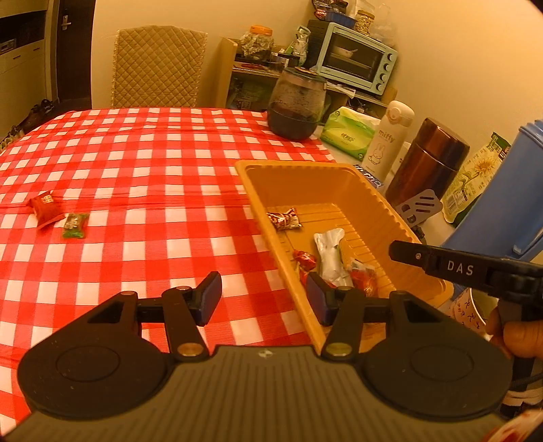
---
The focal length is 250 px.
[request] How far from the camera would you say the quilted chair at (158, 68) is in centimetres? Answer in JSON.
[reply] {"answer_cm": 93.7}
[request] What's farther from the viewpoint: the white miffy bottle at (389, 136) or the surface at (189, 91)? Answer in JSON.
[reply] {"answer": "surface at (189, 91)"}
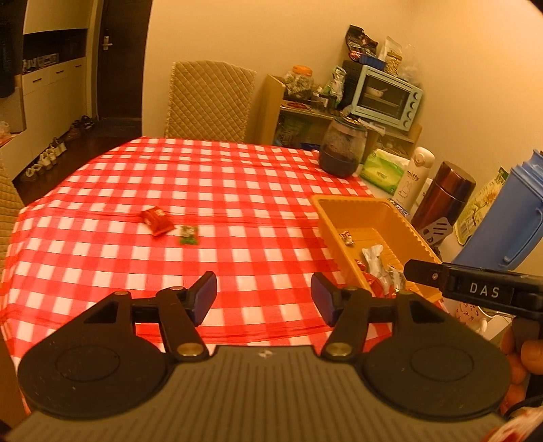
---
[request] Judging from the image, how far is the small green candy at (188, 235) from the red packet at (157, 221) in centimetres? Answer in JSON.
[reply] {"answer_cm": 6.0}
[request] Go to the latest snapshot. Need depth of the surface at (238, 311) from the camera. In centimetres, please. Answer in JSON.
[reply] {"answer_cm": 32.7}
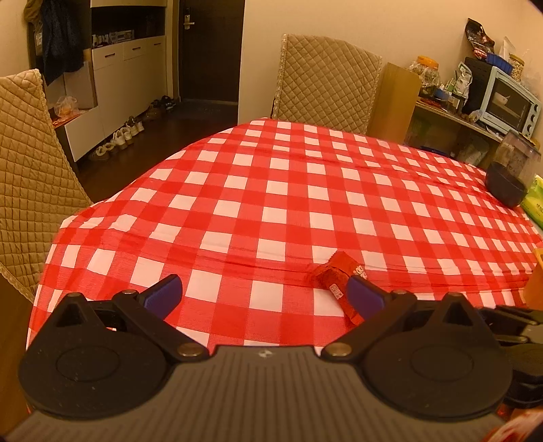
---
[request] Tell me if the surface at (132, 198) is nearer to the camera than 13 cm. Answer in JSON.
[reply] {"answer": false}
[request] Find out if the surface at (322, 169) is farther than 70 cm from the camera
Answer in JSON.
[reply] {"answer": false}
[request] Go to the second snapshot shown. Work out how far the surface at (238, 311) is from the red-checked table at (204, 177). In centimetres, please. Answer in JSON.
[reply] {"answer_cm": 34.5}
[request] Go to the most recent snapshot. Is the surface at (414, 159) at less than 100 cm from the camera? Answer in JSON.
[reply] {"answer": true}
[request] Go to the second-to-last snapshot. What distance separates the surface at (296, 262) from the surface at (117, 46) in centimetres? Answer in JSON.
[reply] {"answer_cm": 323.7}
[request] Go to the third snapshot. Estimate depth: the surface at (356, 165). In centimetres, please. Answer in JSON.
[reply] {"answer_cm": 39.6}
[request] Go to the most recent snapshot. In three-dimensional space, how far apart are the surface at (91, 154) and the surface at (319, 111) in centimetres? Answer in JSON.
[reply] {"answer_cm": 178.3}
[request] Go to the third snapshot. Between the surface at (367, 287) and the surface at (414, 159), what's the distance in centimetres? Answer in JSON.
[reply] {"answer_cm": 46.7}
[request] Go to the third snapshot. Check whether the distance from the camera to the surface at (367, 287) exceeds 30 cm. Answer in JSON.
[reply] {"answer": false}
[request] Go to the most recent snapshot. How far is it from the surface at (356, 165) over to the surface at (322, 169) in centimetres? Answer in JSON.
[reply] {"answer_cm": 7.1}
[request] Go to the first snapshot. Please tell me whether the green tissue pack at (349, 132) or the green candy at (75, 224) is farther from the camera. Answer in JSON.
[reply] {"answer": "green tissue pack"}
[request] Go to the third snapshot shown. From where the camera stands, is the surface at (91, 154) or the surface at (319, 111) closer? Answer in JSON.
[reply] {"answer": "surface at (319, 111)"}
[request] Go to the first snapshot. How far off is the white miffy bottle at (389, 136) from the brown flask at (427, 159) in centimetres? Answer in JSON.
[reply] {"answer_cm": 10.9}
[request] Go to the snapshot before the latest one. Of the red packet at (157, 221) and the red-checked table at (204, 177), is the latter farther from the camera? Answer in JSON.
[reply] {"answer": true}
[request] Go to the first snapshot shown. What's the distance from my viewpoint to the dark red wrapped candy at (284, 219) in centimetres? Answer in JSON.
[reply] {"answer_cm": 34.3}
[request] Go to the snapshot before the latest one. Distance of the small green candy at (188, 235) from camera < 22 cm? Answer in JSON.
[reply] {"answer": false}
